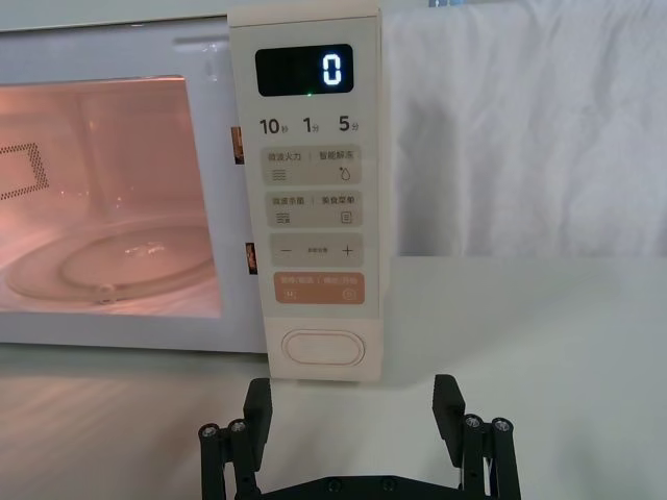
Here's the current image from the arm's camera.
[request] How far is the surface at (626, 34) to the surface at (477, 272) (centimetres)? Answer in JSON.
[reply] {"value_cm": 34.8}
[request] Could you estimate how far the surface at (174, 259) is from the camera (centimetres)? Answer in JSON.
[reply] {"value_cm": 41.8}
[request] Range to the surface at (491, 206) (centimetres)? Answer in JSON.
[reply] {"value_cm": 58.9}
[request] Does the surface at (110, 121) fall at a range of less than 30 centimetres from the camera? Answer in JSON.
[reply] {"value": false}
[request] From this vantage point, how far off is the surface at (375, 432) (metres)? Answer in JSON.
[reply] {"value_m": 0.267}
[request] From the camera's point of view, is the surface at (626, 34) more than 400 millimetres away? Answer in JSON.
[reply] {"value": true}
